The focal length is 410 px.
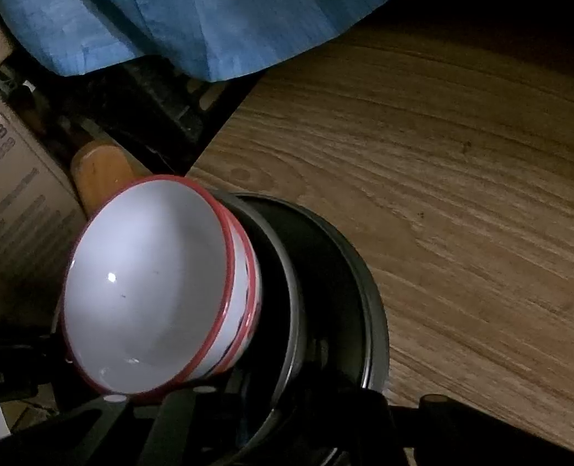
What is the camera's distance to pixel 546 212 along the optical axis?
167mm

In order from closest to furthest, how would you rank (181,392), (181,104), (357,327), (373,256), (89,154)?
(181,392)
(357,327)
(373,256)
(89,154)
(181,104)

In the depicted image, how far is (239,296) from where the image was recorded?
0.12 meters

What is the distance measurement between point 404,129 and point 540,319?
0.424 ft

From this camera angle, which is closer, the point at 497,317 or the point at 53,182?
the point at 497,317

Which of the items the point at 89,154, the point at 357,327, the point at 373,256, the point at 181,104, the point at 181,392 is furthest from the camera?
the point at 181,104

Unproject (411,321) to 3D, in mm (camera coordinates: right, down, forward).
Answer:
(56, 39, 171)

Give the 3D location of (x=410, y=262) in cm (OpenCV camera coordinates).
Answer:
(5.9, 1.3, 18.5)

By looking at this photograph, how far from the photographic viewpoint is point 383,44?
26.5cm

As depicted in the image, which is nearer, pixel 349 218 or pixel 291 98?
pixel 349 218

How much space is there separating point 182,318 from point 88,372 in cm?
4.2

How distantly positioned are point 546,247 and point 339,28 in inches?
7.70

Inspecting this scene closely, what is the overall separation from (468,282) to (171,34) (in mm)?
208

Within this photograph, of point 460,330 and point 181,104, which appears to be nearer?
point 460,330

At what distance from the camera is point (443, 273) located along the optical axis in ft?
0.58

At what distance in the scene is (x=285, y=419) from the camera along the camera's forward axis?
121 mm

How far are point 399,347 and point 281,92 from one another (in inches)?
7.82

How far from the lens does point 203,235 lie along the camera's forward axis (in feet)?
0.45

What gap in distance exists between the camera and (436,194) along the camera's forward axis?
7.72 inches

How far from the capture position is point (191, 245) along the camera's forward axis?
14.0 centimetres

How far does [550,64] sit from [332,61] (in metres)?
0.15

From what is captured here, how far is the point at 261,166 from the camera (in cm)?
25.4

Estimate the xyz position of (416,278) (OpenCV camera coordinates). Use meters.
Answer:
(0.060, 0.020, 0.180)
